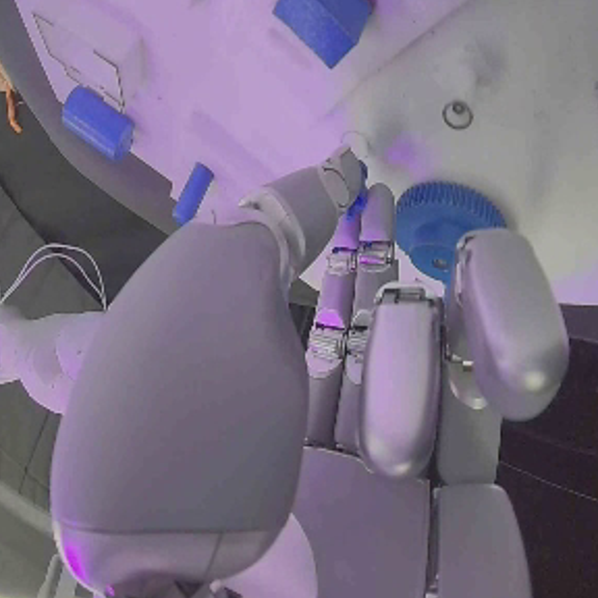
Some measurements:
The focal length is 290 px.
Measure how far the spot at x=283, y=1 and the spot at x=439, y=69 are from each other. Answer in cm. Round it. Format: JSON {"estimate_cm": 5}
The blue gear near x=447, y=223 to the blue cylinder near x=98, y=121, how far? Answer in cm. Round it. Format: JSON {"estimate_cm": 27}
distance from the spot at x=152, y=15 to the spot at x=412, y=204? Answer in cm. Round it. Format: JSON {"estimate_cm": 15}
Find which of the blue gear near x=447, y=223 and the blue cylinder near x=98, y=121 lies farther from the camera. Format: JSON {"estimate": "blue cylinder"}
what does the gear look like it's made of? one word Plastic
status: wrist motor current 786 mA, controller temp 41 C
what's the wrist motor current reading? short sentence The wrist motor current is 786 mA.
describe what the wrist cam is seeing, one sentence A grey robotic hand with jointed fingers reaches over a pale table that has several blue parts scattered on it.
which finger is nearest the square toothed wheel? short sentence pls The toothed wheel is round, not square, and the closest finger is the one at the right of the hand.
